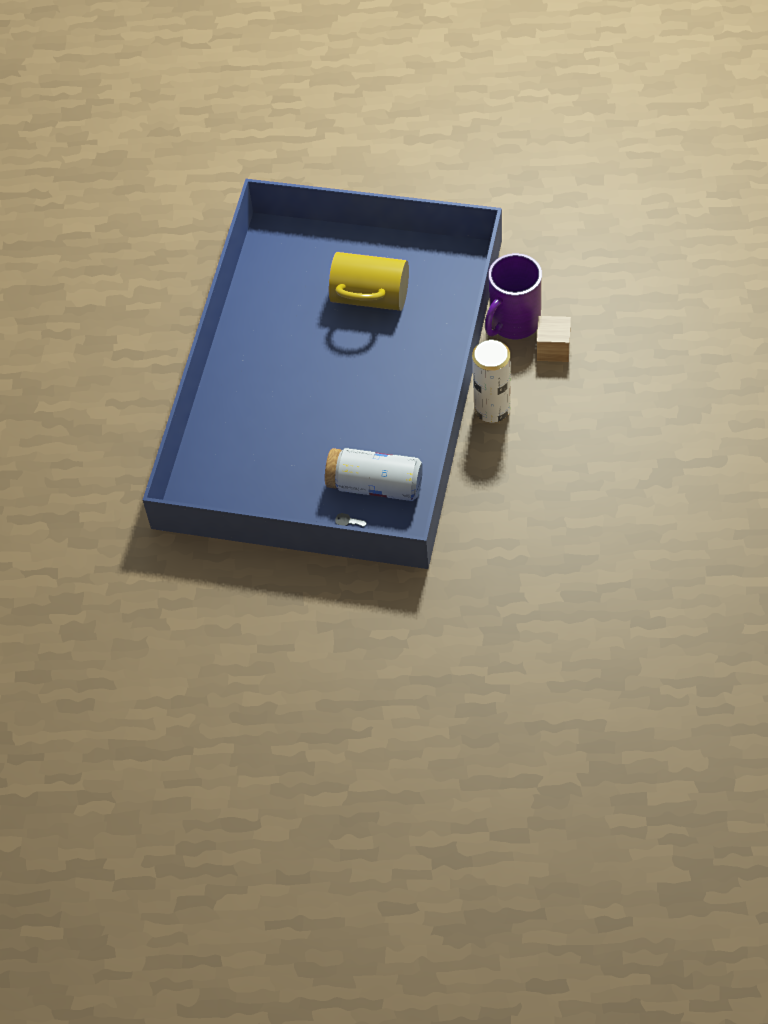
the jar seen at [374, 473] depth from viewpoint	9.0 feet.
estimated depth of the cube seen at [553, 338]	9.4 feet.
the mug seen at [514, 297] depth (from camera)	9.3 feet.
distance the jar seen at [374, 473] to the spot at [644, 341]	1.6 feet.
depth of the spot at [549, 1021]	7.7 feet.
